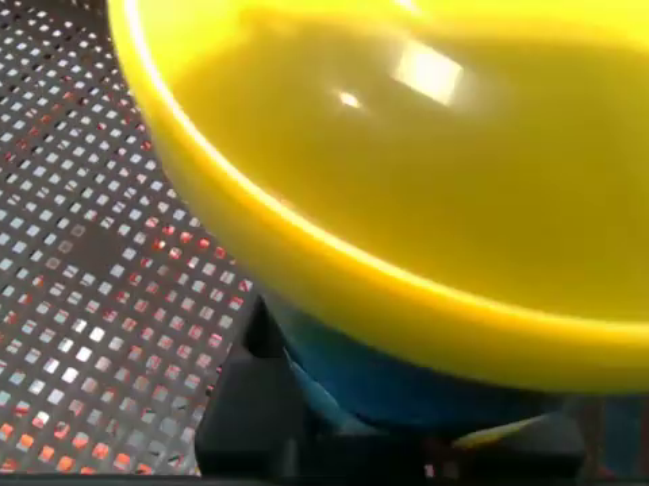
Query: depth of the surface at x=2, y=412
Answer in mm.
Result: 200 millimetres.
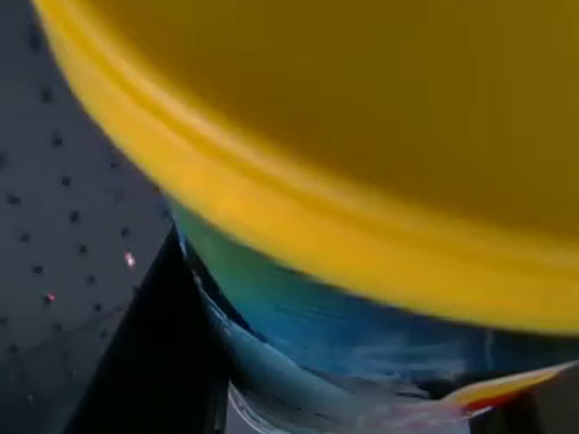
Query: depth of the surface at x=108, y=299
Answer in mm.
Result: 297 millimetres.
